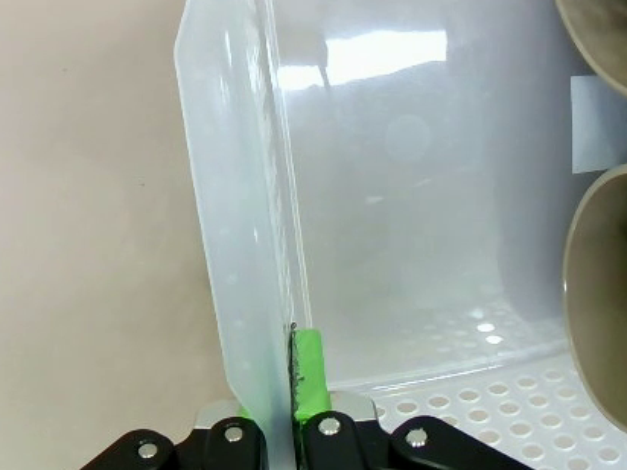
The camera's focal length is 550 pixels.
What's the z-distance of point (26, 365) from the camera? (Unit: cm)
Roughly 22.1 cm.
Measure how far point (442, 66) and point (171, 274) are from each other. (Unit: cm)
12.8 cm or so.
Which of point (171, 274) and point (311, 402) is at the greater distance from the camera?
Point (171, 274), by depth.
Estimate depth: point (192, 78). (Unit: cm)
Approximately 9.3 cm.
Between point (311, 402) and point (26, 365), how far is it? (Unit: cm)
Around 16.8 cm, point to point.
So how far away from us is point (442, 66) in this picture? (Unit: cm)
18.6 cm from the camera.
